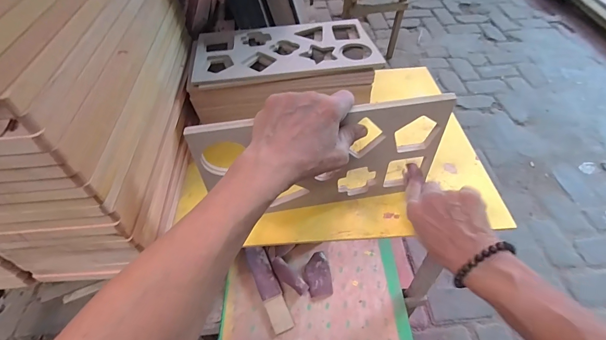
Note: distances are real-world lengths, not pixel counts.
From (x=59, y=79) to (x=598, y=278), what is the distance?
1346 millimetres

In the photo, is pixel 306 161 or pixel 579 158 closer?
pixel 306 161

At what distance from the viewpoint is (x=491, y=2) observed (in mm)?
2178

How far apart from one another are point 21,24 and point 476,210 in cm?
43.8

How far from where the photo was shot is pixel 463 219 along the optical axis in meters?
0.36

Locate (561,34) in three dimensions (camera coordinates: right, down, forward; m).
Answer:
(1.509, -0.795, 1.884)

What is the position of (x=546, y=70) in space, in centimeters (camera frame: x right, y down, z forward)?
(124.9, -50.9, 165.7)

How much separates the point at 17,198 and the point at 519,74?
2008 millimetres

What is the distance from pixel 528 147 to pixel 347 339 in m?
1.16

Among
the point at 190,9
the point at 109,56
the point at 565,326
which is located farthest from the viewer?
the point at 190,9

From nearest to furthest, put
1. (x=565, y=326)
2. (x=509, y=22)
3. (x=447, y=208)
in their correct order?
1. (x=565, y=326)
2. (x=447, y=208)
3. (x=509, y=22)

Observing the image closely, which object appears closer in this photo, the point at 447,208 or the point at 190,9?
the point at 447,208

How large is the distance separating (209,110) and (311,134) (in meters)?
0.28

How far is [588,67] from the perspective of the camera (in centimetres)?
165.7

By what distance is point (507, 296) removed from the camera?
0.31m

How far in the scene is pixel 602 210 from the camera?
1134 millimetres

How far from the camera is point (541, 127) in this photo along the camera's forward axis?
1.40 metres

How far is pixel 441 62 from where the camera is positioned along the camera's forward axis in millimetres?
1733

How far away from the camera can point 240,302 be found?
0.73 m

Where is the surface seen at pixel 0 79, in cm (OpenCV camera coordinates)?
(-18.5, -5.5, 19.7)

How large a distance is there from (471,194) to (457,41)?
1.82 m

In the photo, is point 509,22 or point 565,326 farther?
point 509,22

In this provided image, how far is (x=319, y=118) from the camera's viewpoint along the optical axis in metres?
0.32
